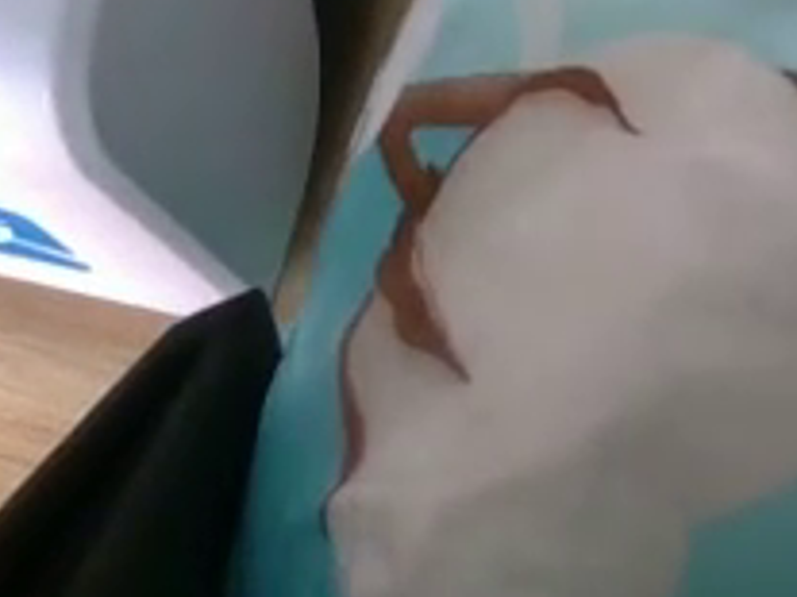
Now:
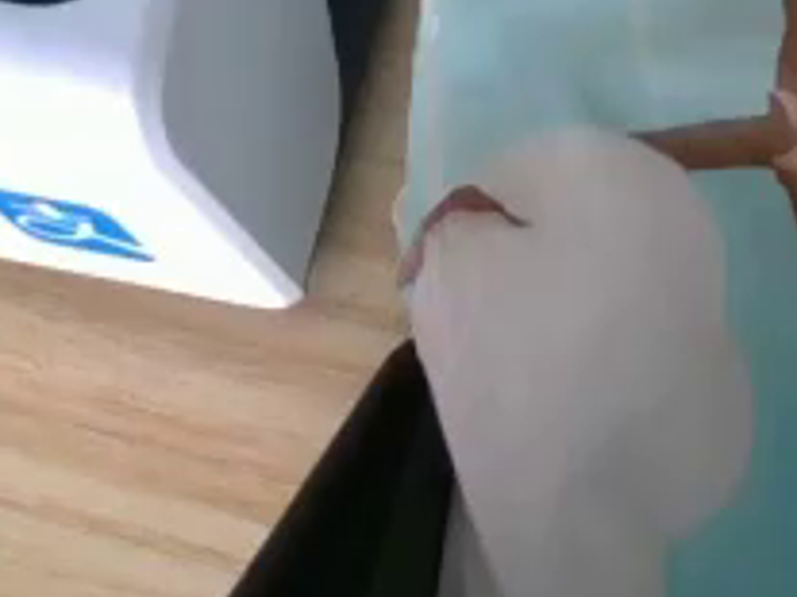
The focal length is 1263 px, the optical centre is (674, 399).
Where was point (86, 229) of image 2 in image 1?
[4, 232]
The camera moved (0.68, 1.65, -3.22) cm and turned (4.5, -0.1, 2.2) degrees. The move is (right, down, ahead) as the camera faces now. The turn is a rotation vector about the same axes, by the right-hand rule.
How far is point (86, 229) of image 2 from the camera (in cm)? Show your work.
Match in image 1: (4, 232)
Lens distortion: small
Without the rotation = (4, 232) rotated by (-4.5, 0.1, -2.2) degrees = (7, 358)
Parallax in y = 358 - 229 = 129 px
Pixels from centre = 358 - 399 = -41 px
Depth = (focal length * move down - pixels from centre * move ahead) / parallax = (1263 * 1.65 - (-41) * (-3.22)) / 129 = (2083.95 - 132.02) / 129 = 1951.93 / 129 = 15.1 cm
